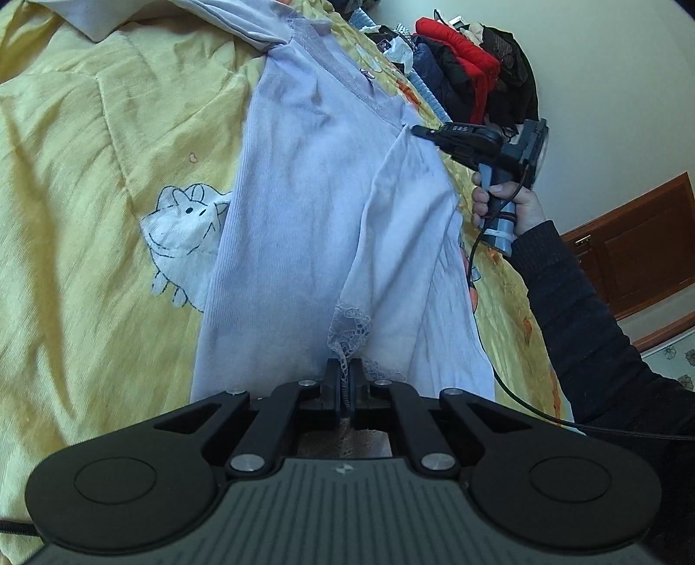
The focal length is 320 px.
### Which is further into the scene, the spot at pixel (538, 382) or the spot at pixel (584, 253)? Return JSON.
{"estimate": "spot at pixel (584, 253)"}

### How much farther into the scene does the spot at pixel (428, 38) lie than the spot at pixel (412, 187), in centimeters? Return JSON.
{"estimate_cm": 99.8}

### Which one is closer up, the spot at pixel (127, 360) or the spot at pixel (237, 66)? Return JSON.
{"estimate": "spot at pixel (127, 360)"}

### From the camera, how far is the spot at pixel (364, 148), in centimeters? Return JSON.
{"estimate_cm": 27.5}

